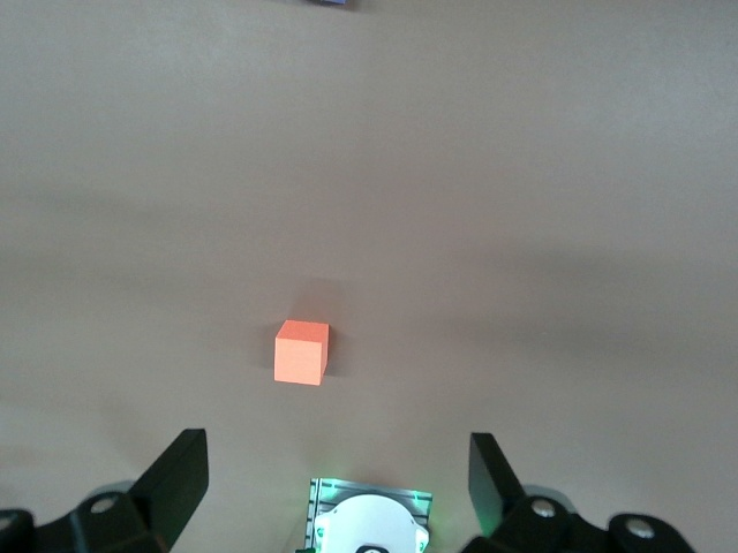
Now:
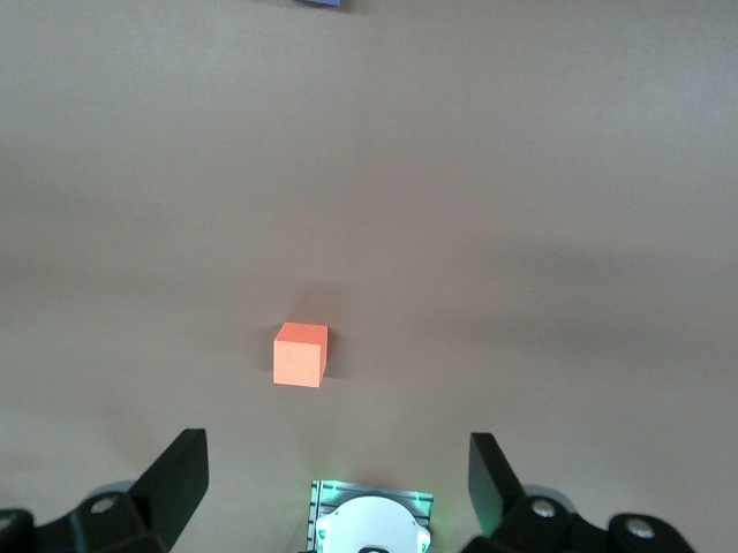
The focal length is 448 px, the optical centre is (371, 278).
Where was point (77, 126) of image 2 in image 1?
[81, 121]
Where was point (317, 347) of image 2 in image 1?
[318, 345]
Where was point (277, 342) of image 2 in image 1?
[278, 340]
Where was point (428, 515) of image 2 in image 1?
[426, 514]
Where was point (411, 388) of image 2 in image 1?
[411, 387]
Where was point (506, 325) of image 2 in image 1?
[507, 325]
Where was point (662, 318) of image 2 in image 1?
[662, 320]
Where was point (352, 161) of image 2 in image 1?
[355, 160]
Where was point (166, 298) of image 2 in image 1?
[167, 295]
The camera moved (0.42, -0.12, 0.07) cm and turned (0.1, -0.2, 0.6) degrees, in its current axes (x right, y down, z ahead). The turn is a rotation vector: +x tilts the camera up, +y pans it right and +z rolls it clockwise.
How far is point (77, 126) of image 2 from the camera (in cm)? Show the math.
In image 1: (81, 121)
Lens distortion: small
Without the rotation = (81, 121) rotated by (-0.1, 0.2, -0.6) degrees = (82, 125)
Disparity in x = 82 - 77 = 5 px, too small to triangulate
Depth by eye ≈ 54.7 cm
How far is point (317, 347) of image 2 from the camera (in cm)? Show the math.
In image 1: (318, 345)
Lens distortion: small
Without the rotation = (318, 345) rotated by (-0.1, 0.2, -0.6) degrees = (320, 346)
Disparity in x = 320 - 317 = 3 px, too small to triangulate
Depth by eye ≈ 56.4 cm
